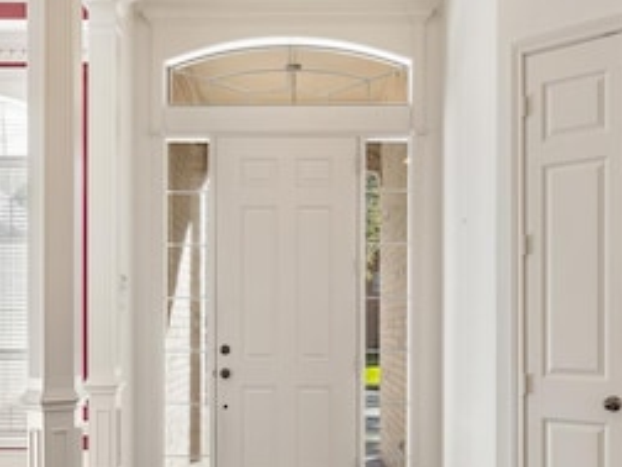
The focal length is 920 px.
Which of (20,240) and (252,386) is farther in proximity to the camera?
(20,240)

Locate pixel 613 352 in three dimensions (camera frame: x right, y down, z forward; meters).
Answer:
(1.31, 0.52, 4.01)

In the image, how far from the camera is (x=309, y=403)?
20.0ft

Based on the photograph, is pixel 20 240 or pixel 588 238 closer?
pixel 588 238

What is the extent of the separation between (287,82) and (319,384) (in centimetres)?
206

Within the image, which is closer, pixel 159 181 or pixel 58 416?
pixel 58 416

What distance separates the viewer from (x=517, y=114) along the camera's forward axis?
4.47 m

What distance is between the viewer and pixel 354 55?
256 inches

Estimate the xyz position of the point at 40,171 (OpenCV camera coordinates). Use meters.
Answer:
(-1.28, -0.29, 4.40)

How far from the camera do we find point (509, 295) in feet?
14.5

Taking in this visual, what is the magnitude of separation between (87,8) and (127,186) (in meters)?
1.10

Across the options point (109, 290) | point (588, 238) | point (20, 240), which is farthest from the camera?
point (20, 240)

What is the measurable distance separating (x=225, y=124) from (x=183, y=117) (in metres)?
0.29

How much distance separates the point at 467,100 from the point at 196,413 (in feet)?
8.90

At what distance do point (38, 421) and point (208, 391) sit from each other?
6.43 feet

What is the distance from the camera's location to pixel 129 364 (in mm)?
5870

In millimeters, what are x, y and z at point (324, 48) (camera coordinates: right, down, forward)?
(88, -1250, 6483)

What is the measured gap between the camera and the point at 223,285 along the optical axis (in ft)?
20.2

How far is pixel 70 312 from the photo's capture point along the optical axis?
4.42 meters

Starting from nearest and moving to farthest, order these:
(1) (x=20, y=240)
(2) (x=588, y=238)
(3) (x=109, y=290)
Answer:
(2) (x=588, y=238) < (3) (x=109, y=290) < (1) (x=20, y=240)

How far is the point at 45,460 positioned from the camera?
4220 millimetres

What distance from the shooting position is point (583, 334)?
4.13 metres

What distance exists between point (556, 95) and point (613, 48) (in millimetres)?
325
